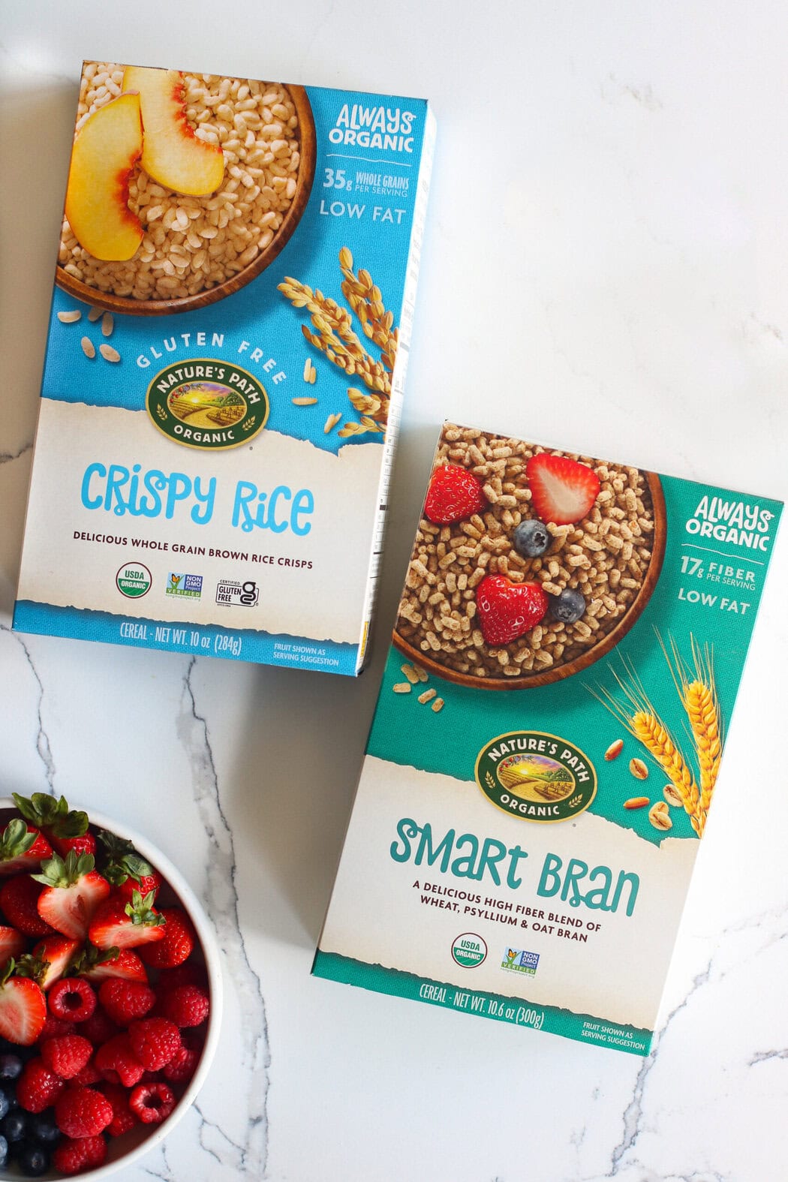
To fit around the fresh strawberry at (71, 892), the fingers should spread 3 centimetres.
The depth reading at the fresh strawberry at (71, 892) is 57 centimetres.
